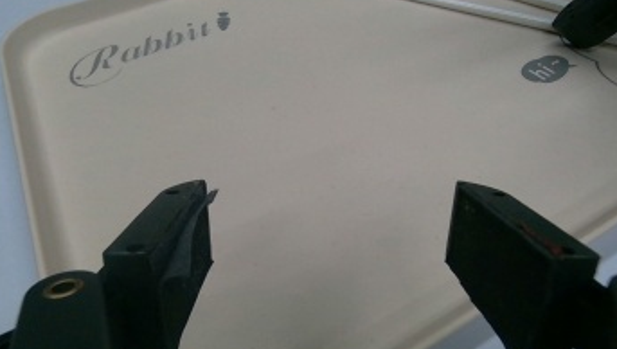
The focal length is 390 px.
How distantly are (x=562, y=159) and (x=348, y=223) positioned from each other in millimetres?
109

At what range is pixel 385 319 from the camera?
0.467ft

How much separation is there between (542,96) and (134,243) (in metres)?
0.219

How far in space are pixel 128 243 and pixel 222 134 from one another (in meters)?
0.130

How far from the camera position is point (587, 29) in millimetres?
223

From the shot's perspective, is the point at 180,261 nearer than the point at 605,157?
Yes

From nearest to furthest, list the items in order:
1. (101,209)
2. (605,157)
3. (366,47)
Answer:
(101,209)
(605,157)
(366,47)

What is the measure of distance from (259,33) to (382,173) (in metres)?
0.125

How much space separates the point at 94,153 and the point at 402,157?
149 millimetres

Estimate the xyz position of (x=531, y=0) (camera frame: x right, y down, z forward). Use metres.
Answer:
(0.146, -0.113, 0.264)

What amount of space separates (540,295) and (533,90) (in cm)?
17.8

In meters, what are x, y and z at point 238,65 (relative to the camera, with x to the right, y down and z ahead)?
(-0.041, -0.062, 0.225)

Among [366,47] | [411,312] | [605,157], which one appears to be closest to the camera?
[411,312]

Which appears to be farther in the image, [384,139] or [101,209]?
[384,139]

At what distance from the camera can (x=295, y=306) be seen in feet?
0.474

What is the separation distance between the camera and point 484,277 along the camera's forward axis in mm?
86

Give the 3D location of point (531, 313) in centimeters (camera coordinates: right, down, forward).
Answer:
(4.1, 2.6, 7.2)

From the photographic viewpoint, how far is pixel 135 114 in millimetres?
202

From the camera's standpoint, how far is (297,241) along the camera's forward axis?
16.0 centimetres

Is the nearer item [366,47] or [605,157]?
[605,157]

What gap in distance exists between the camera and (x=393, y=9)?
0.260 m

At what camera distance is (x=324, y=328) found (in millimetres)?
140

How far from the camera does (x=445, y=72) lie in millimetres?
224
